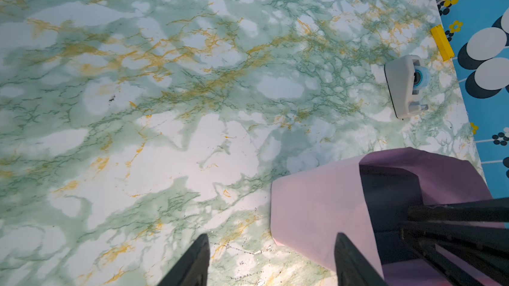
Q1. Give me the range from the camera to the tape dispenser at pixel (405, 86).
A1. About 0.408 m.

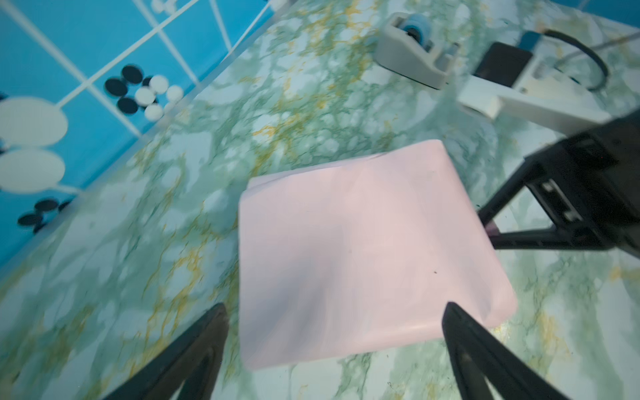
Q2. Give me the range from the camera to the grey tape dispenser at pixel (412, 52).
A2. About 0.320 m.

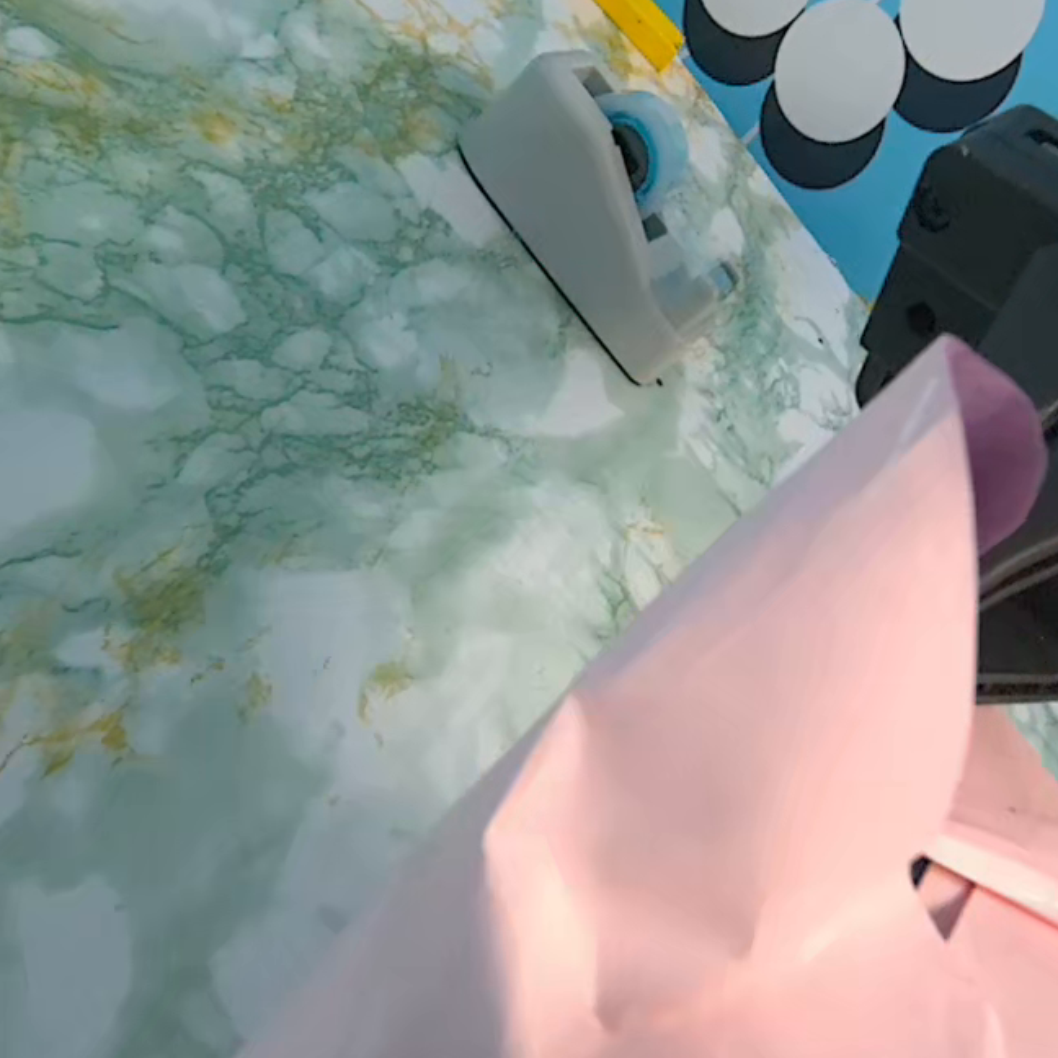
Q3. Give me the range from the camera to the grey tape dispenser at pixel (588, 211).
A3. About 0.414 m.

